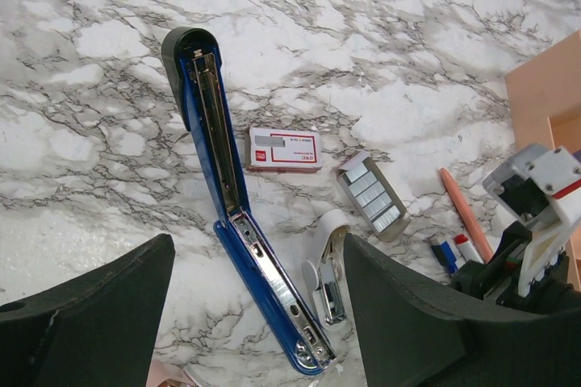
In gripper-forward terms, how far away is the stapler at column 191, row 54 from the tips? No need to be exact. 4 inches
So is the stapler at column 191, row 54 left of the fingers, or right of them? left
